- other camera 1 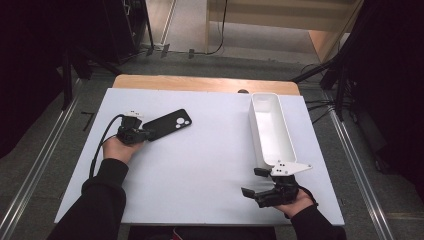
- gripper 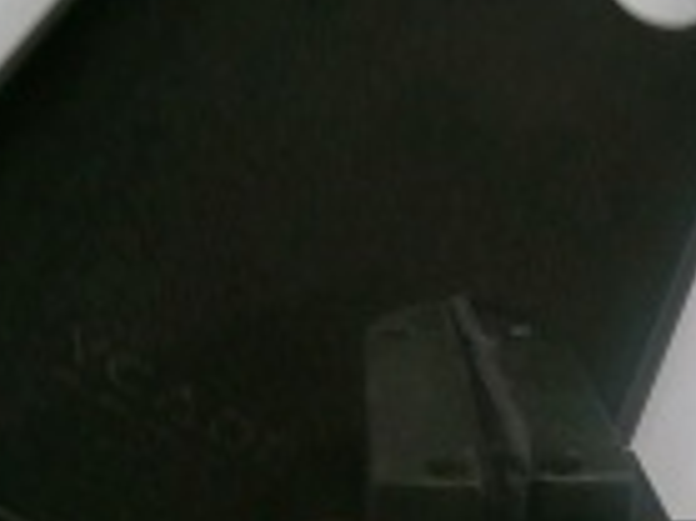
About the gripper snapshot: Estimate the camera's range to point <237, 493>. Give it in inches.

4.3 inches.

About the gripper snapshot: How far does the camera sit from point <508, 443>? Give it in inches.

3.1 inches.

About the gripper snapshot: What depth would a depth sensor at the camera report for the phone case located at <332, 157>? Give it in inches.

5.3 inches.

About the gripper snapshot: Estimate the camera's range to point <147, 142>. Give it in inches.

5.1 inches.

